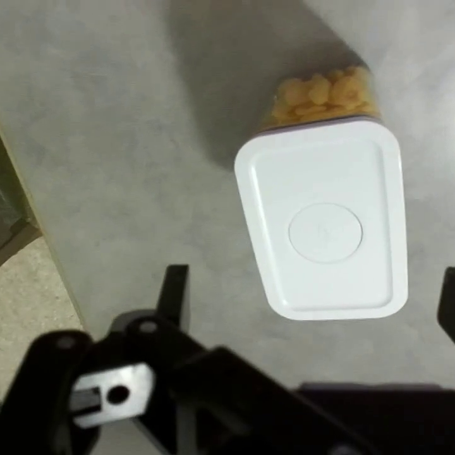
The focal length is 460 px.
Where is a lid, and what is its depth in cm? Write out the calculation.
Position in the image: (333, 287)
Opposite edges: (248, 227), (405, 215)
Size in pixels = sqrt((405 - 248)**2 + (227 - 215)**2) = 157 px
Physical size ~ 10.7 cm
Distance from the camera = focal length * physical size / size in pixels = 460 * 10.7 / 157 = 31.4 cm
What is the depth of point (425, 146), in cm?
44.4
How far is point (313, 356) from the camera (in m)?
0.635
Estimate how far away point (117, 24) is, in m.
0.436
